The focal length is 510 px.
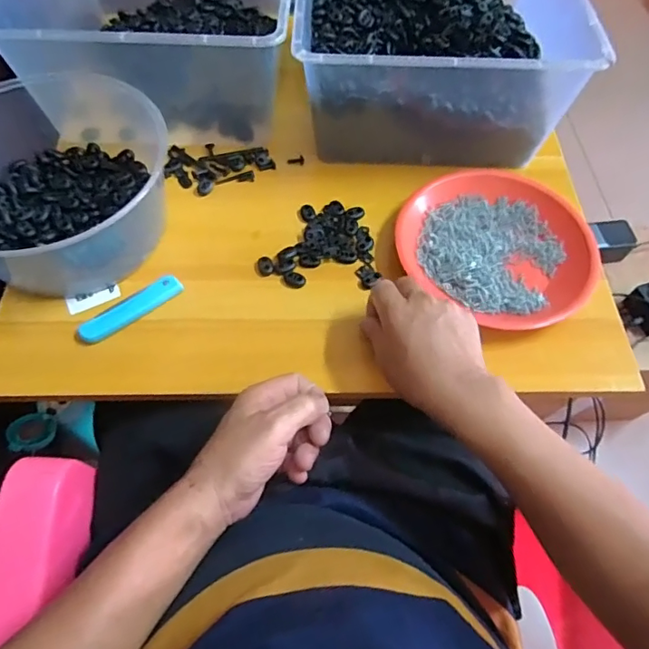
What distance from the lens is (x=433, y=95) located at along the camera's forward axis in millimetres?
515

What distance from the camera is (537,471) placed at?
0.35 m

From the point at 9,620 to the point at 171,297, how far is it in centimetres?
28.0

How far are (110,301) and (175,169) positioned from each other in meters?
0.18

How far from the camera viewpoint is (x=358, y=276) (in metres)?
0.51

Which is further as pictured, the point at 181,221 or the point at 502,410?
the point at 181,221

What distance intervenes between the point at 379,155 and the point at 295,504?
38.9cm

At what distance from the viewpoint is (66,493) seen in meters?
0.41

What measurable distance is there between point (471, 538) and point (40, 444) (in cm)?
57.1

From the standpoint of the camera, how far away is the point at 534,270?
51.5cm

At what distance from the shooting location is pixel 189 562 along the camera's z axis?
0.34m

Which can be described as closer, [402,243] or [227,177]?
[402,243]

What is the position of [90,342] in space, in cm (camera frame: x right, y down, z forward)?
(-21.5, 1.6, 47.0)

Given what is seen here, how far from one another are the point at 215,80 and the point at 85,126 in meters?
0.16

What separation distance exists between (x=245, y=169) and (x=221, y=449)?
0.35 metres

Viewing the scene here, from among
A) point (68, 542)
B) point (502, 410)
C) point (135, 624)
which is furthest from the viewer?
point (68, 542)

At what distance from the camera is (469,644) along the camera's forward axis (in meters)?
0.30

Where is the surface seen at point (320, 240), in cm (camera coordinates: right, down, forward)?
(-0.4, -8.6, 52.5)

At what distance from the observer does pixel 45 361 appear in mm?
464

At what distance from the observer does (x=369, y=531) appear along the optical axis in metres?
0.41

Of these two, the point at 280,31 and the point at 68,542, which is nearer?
the point at 68,542

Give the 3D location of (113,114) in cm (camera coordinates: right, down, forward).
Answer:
(-24.3, -24.2, 59.2)

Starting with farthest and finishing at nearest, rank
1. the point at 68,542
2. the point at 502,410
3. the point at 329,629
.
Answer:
the point at 68,542 → the point at 502,410 → the point at 329,629
